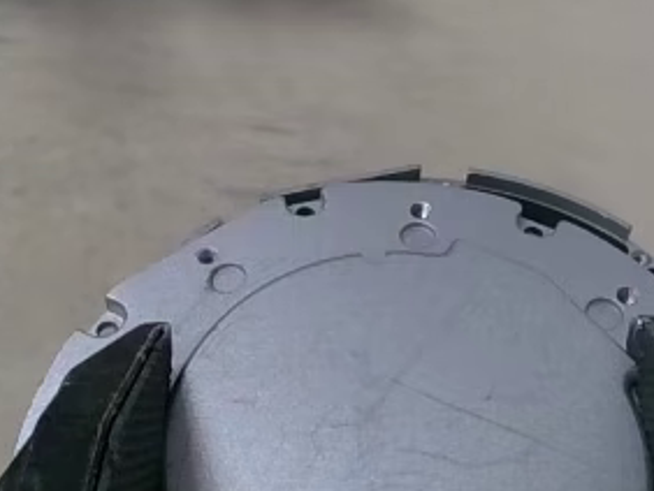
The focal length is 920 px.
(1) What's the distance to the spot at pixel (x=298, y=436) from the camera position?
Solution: 9.8cm
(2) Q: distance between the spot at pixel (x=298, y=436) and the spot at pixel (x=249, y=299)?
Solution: 1.9cm
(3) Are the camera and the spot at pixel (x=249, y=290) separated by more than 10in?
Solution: No
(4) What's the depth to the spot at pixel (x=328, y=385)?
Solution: 10.2cm
